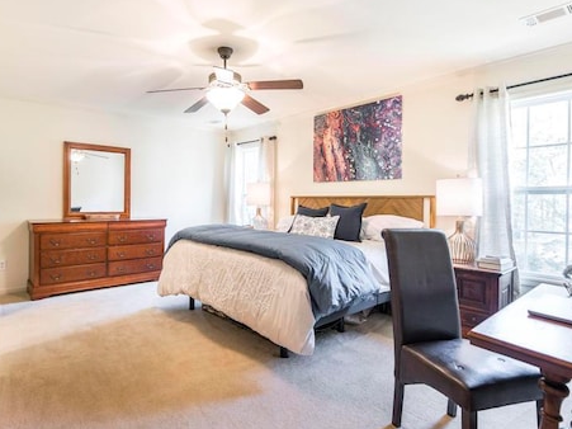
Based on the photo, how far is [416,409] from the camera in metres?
2.15

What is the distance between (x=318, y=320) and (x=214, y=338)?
37.4 inches

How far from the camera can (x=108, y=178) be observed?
4742mm

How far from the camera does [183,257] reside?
343cm

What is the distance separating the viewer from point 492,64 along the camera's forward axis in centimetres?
342

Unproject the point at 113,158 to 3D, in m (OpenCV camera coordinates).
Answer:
(-2.61, -0.85, 4.77)

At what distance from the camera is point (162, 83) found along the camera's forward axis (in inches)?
142

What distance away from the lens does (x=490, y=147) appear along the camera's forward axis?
3389 mm

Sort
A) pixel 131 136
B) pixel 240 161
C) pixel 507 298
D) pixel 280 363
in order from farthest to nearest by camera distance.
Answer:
pixel 240 161 → pixel 131 136 → pixel 507 298 → pixel 280 363

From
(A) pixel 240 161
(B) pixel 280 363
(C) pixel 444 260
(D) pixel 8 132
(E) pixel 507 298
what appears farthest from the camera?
(A) pixel 240 161

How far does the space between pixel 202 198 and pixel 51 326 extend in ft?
11.0

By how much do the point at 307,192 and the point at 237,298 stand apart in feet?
8.39

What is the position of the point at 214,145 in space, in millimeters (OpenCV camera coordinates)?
(-1335, -1283, 6060)

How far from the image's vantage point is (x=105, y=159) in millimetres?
4687

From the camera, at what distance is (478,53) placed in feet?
10.5

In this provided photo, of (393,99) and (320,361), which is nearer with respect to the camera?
(320,361)

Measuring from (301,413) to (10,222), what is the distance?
13.7 ft

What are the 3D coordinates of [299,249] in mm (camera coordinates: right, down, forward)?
(87, 259, 2654)

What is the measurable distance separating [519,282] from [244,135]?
4.38 m

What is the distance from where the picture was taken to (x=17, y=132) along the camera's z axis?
154 inches

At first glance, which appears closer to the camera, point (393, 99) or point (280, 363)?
point (280, 363)

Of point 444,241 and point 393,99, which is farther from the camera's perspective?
point 393,99

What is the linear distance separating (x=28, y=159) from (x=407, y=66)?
465cm
